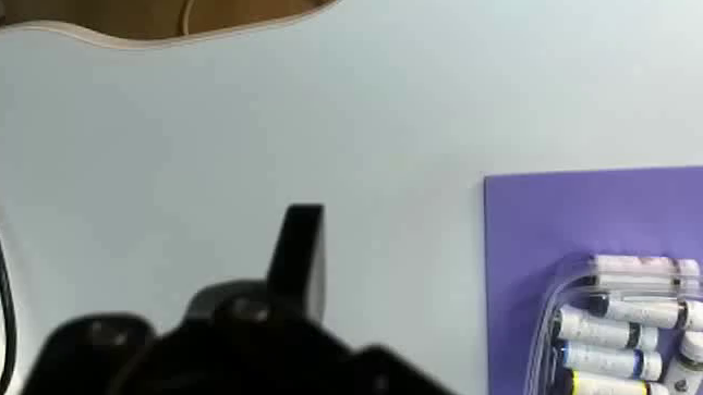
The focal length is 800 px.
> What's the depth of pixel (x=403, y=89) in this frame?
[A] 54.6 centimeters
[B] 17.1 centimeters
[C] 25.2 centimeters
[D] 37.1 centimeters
A
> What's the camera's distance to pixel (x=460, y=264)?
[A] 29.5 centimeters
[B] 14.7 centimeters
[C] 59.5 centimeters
C
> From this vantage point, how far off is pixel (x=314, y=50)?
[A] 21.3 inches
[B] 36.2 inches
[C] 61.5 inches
A
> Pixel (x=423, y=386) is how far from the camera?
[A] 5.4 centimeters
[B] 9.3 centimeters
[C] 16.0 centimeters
B
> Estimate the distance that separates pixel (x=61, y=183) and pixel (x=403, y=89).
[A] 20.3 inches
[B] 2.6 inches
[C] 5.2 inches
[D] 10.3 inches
D
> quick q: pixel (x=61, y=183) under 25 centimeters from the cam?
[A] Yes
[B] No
B
